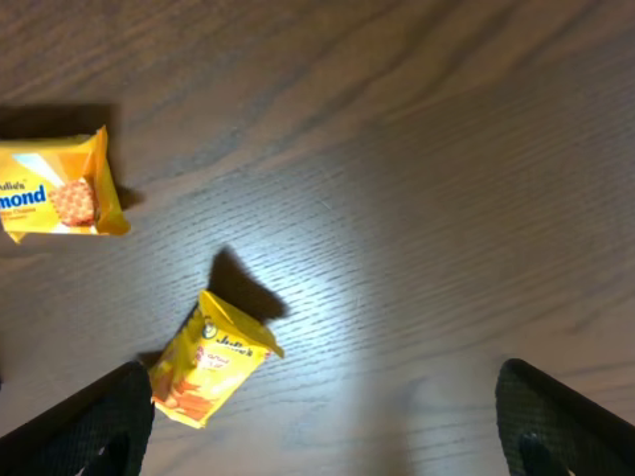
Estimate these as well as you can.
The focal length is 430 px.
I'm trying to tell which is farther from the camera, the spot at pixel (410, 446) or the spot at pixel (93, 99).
The spot at pixel (410, 446).
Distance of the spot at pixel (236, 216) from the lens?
25.0 centimeters.
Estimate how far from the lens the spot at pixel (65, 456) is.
6.5 centimeters.
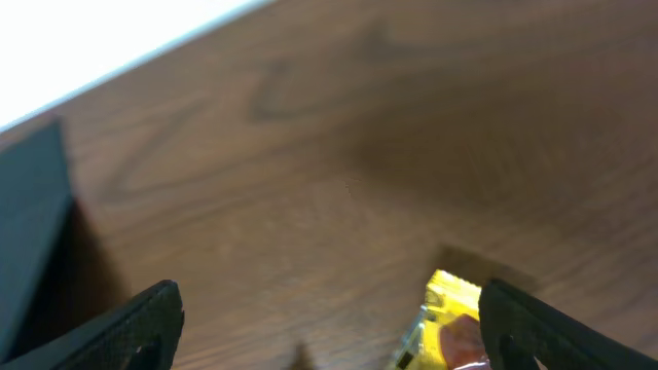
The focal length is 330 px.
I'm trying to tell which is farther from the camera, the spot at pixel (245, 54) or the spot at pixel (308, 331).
The spot at pixel (245, 54).
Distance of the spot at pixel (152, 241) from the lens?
24.2 centimeters.
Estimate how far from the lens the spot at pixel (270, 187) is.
23.0 centimeters.
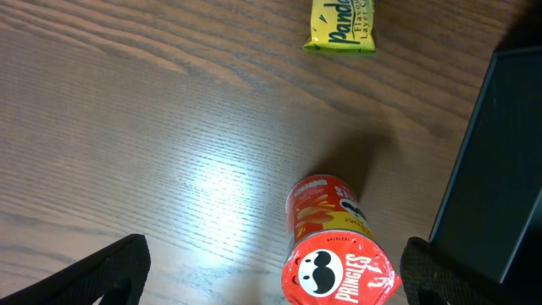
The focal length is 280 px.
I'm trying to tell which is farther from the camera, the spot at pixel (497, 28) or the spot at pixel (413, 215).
The spot at pixel (413, 215).
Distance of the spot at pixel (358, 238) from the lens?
16.4 centimeters.
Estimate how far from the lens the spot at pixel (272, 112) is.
24.6 centimeters.
